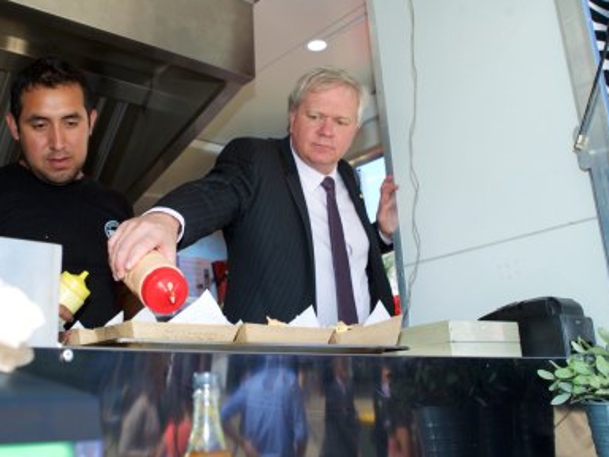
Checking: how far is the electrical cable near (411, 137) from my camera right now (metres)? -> The electrical cable near (411, 137) sits about 3.29 metres away.
